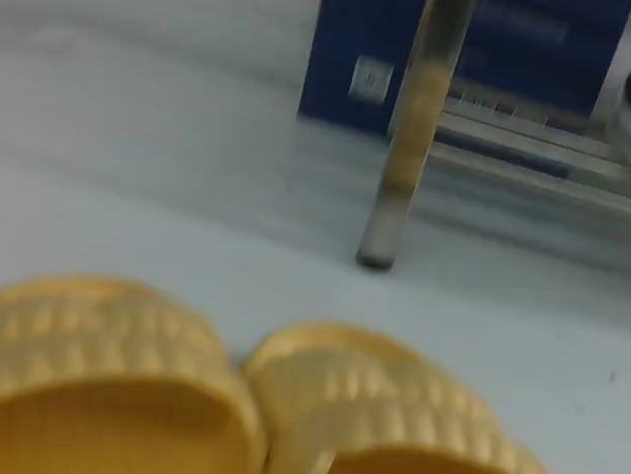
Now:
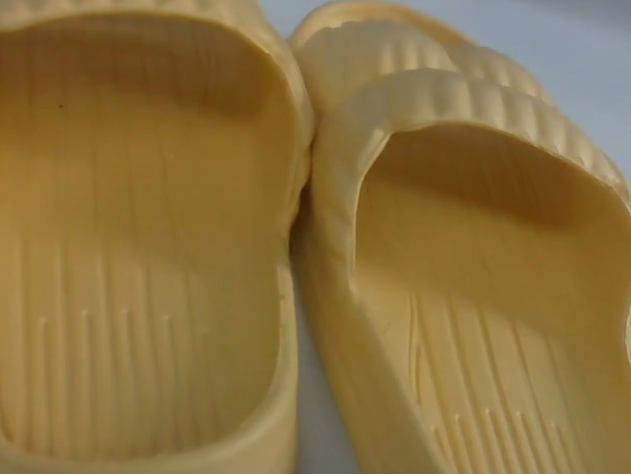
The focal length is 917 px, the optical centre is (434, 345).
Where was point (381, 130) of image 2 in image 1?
[326, 453]
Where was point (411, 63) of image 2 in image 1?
[352, 390]
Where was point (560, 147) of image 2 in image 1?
[485, 457]
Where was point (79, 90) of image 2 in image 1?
[58, 422]
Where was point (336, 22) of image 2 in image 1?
[287, 348]
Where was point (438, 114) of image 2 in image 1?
[375, 437]
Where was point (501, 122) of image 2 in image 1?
[431, 441]
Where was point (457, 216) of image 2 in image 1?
out of view
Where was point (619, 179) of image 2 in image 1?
out of view
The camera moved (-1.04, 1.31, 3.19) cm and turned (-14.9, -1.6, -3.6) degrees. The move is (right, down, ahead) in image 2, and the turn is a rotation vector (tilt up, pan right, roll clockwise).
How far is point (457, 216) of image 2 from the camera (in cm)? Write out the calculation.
Same point in image 1: out of view, so can't triangulate
Estimated depth ≈ 29.2 cm
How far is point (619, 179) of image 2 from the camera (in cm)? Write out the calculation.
Same point in image 1: out of view, so can't triangulate
Estimated depth ≈ 25.7 cm
